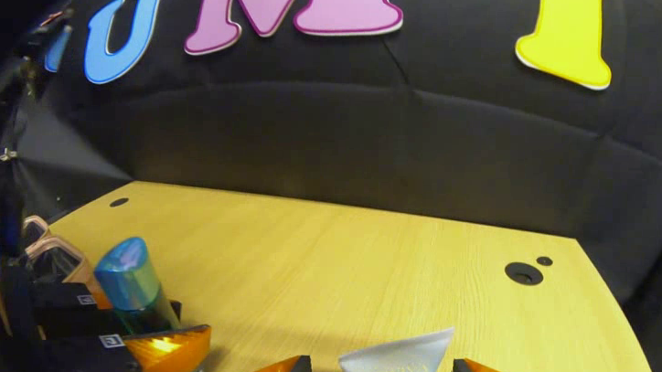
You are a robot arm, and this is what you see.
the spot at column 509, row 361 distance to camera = 7.3 inches
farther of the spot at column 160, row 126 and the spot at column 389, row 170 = the spot at column 160, row 126
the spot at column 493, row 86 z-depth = 14.1 inches
